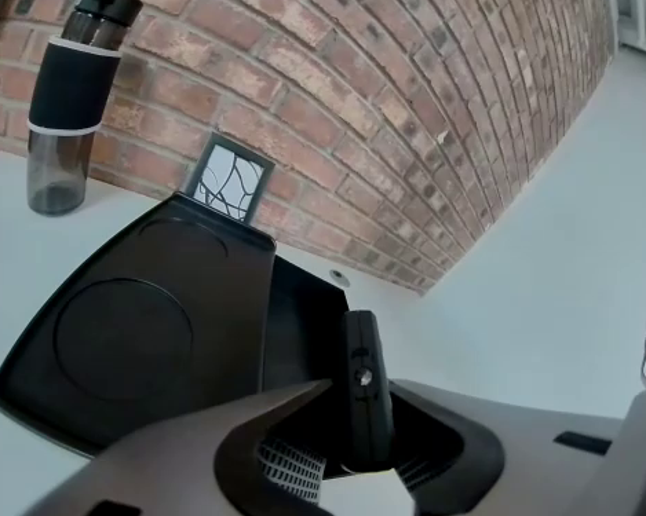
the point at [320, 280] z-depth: 29.9 cm
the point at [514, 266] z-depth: 58.8 cm
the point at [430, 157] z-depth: 42.0 cm
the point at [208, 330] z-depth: 12.9 cm
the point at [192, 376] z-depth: 10.0 cm
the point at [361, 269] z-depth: 58.6 cm
